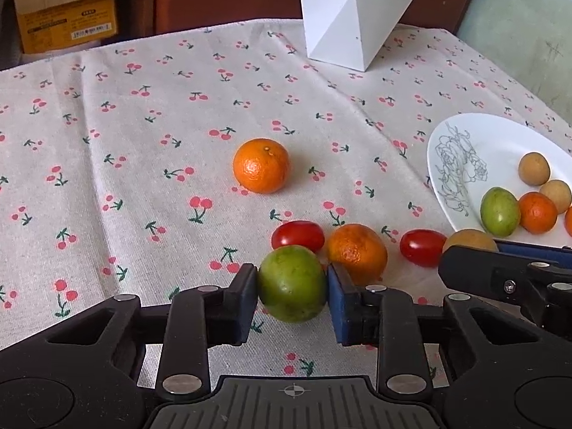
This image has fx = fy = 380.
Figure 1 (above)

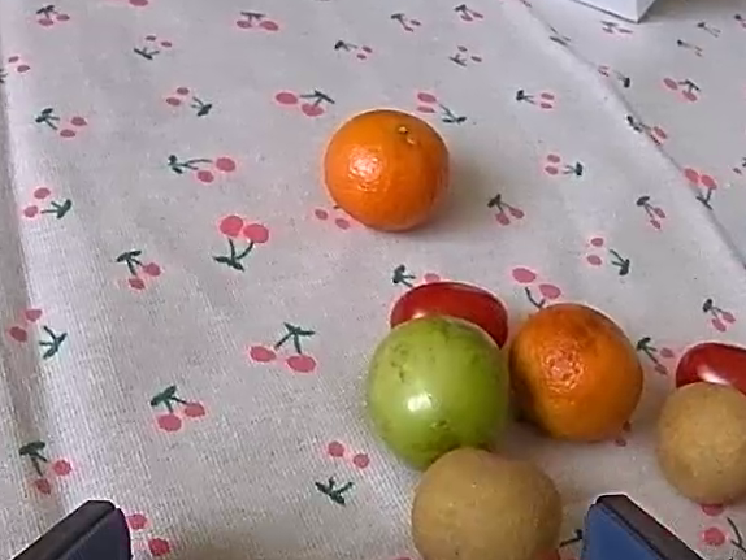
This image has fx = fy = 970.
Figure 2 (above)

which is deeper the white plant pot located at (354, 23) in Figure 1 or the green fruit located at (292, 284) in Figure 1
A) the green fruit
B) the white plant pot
B
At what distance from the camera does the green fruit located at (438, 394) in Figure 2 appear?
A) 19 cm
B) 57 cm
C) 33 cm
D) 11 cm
A
